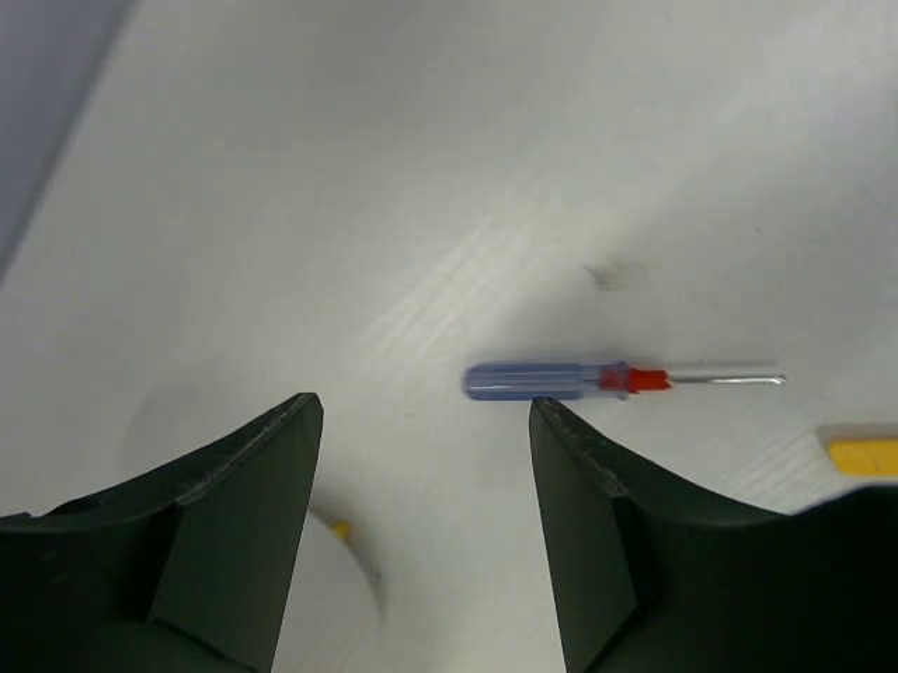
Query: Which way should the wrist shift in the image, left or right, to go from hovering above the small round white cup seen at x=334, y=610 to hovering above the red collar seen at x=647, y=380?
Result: right
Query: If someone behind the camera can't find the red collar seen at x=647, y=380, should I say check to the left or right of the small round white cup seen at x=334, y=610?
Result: right
